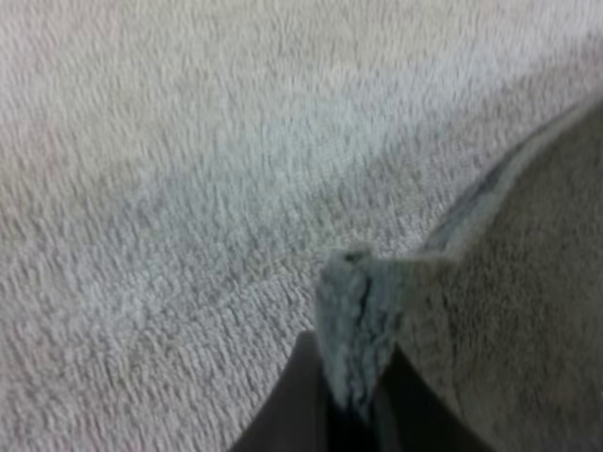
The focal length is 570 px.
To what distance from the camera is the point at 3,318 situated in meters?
0.17

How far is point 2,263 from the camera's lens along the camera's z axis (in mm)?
175

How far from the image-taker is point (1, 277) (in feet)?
0.57
